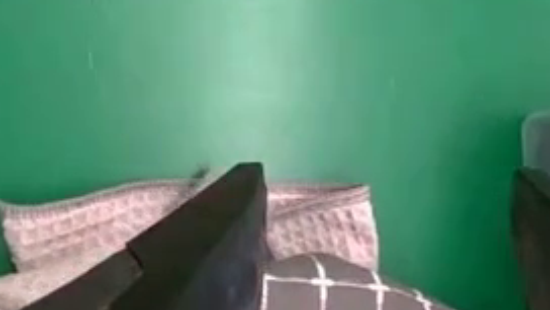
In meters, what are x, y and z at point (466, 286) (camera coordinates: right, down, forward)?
(0.108, 0.074, 0.373)

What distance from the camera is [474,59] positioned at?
371mm

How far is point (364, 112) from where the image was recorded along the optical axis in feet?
1.15

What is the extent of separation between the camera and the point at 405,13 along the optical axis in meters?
0.36

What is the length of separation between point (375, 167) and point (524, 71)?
0.11 meters

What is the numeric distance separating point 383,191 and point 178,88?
12.2 centimetres

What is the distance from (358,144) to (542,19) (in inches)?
5.73

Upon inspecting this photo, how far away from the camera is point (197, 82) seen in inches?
12.79

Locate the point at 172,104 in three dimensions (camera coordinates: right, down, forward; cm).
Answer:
(-4.9, -2.5, 32.2)

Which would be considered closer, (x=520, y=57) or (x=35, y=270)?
(x=35, y=270)

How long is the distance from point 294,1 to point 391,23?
5.7 centimetres

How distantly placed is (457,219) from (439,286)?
1.50 inches

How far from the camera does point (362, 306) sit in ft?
0.94

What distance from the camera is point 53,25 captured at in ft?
1.00

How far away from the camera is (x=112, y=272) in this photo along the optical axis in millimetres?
71

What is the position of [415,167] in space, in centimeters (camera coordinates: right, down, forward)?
(7.8, 0.6, 36.2)

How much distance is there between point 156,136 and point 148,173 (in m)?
0.02

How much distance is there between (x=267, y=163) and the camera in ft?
1.11

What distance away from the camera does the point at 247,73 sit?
332mm
